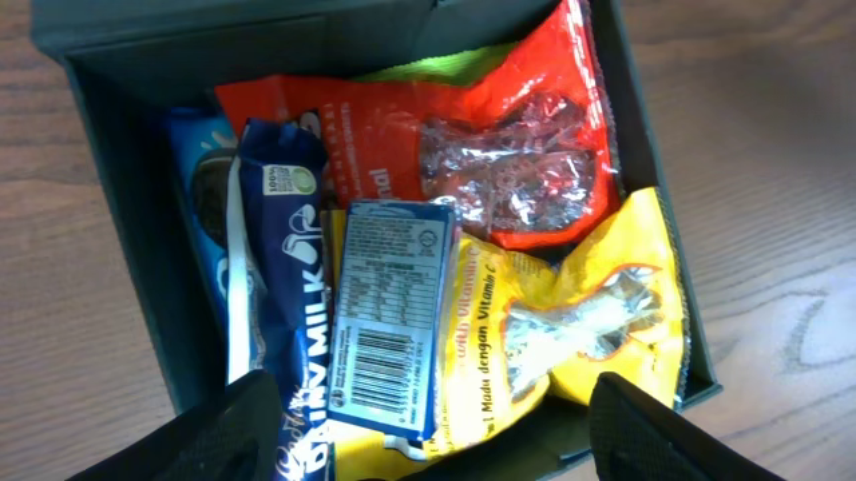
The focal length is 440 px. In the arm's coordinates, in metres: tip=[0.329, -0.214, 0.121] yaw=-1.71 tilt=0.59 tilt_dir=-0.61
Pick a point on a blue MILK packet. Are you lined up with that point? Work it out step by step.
Blue MILK packet: pixel (277, 287)
Spot straight below the gripper: (386, 354)
Error right in the picture ~ -0.034 m
Error up in the picture ~ 0.020 m
Picture right, in the arm's axes = (cos(yaw), sin(yaw)) = (cos(-1.71), sin(-1.71)) = (-0.139, -0.990)
Picture up, in the arm's axes = (-sin(yaw), cos(yaw)) = (0.990, -0.139)
Move = error right * picture right + error up * picture up = -0.034 * (-0.139, -0.990) + 0.020 * (0.990, -0.139) = (0.025, 0.031) m
Target = tip + move = (0.329, -0.214) + (0.025, 0.031) = (0.354, -0.183) m
Length of the move = sqrt(0.025**2 + 0.031**2) = 0.040 m
Lined up (within 0.02 m)? 0.040 >= 0.02, so no
